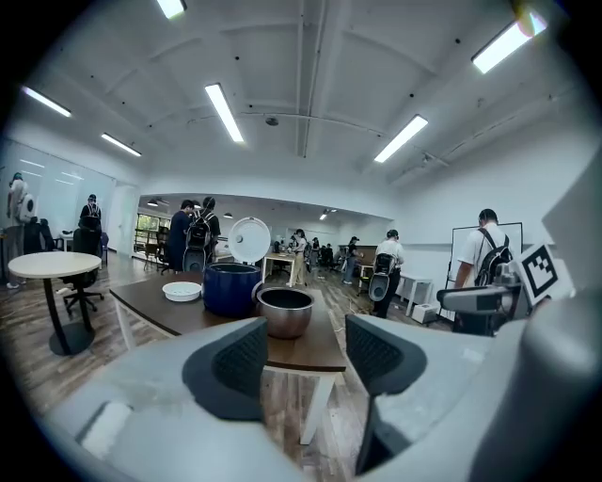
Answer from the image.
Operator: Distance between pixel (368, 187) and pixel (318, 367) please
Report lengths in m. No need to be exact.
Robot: 3.9
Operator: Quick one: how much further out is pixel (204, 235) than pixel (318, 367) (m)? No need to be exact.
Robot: 1.4
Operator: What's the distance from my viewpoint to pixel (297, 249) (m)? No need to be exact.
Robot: 3.7
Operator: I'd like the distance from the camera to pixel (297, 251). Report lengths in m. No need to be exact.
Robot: 3.8
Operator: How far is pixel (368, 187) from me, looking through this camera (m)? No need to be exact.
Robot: 3.4
